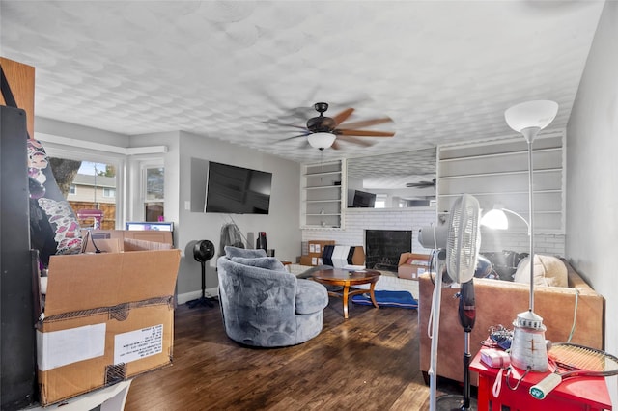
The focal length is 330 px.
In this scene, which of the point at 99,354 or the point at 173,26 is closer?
the point at 99,354

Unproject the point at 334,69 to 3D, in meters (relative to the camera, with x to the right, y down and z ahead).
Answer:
(0.20, -1.04, 2.54)

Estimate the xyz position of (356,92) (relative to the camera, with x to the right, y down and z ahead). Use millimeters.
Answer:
(428, -1016, 2969)

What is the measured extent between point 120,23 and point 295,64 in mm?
1136

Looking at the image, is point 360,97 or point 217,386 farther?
point 360,97

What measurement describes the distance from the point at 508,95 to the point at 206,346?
356cm

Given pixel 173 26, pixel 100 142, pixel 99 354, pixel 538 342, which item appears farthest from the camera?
pixel 100 142

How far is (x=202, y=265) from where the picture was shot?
14.4 ft

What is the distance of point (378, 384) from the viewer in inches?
90.6

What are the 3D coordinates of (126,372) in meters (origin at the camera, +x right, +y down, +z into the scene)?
(-0.45, 0.42, 0.83)

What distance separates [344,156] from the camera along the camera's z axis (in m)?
5.88

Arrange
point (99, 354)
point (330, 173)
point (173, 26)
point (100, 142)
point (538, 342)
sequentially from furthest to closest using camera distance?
point (330, 173), point (100, 142), point (173, 26), point (538, 342), point (99, 354)

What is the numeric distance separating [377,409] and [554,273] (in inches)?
60.1

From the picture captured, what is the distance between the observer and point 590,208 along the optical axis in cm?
219

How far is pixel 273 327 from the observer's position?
2893 mm

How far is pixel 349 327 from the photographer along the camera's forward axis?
3.54 m

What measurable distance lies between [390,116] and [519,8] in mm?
1859

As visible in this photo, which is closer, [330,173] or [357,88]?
[357,88]

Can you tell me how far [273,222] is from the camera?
592 cm

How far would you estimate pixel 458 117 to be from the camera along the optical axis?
12.2 feet

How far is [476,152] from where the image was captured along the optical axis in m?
4.82

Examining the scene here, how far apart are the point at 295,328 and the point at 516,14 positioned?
9.09ft

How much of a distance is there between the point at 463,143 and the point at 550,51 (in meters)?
2.63
